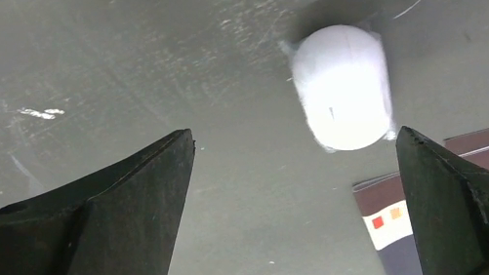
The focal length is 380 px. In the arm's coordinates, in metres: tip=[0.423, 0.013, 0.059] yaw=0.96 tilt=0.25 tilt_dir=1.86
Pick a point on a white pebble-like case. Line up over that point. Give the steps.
White pebble-like case: pixel (339, 63)
Going straight down, the gripper lands at: (280, 75)
Error right in the picture: about 0.021 m
Error up in the picture: about 0.021 m
Picture right, in the arm's axes = (cos(yaw), sin(yaw)) = (cos(0.96), sin(0.96)) = (0.574, 0.819)
Picture up, in the arm's axes = (-sin(yaw), cos(yaw)) = (-0.819, 0.574)
Move = error right * picture right + error up * picture up = 0.021 * (0.574, 0.819) + 0.021 * (-0.819, 0.574) = (-0.005, 0.029) m
Target = tip + move = (0.423, 0.013) + (-0.005, 0.029) = (0.418, 0.042) m
Length of the move = sqrt((-0.005)^2 + 0.029^2) = 0.029 m
Lined up before the move (within 0.02 m)? 0.029 >= 0.02, so no
